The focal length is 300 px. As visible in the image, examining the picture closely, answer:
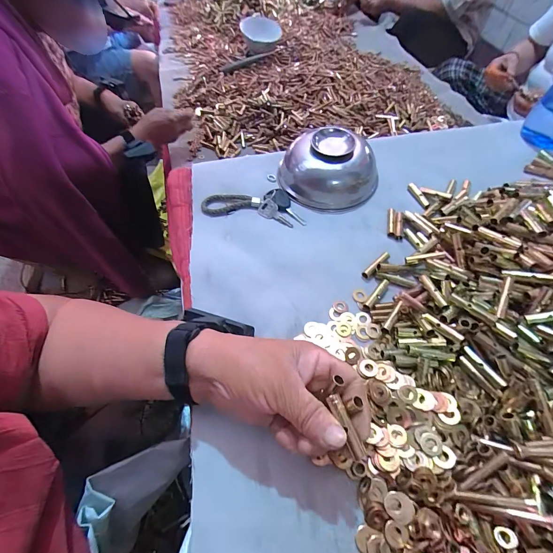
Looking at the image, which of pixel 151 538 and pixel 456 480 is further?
pixel 151 538

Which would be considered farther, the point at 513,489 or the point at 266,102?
the point at 266,102

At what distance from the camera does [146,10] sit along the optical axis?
114.3 centimetres

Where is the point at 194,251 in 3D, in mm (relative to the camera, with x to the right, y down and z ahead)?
(-98, -30, 364)

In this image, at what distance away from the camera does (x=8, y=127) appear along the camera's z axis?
610 mm

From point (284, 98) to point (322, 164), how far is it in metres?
0.578

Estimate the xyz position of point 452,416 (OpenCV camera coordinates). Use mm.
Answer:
(148, 118, 256)

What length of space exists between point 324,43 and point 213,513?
4.482 ft

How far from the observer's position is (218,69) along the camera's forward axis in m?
0.981

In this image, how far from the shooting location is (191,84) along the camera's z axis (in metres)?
0.973

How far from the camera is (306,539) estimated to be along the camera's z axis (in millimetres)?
230

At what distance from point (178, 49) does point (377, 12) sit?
3.171 feet

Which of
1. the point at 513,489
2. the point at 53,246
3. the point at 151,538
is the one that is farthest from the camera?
the point at 53,246

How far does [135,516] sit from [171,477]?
6.3 centimetres

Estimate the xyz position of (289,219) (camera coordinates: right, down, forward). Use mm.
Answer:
(17, -76, 408)

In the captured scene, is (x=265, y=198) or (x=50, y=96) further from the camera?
(x=50, y=96)

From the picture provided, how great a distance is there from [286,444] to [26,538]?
19.2cm

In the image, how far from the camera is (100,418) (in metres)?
0.322

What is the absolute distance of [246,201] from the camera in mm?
406

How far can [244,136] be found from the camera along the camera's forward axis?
83.4 cm

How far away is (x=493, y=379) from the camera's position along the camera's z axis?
0.905 ft

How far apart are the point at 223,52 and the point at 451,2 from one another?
3.554 ft

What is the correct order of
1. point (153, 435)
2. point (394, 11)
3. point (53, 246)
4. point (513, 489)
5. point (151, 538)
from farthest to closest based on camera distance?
point (394, 11)
point (53, 246)
point (151, 538)
point (153, 435)
point (513, 489)
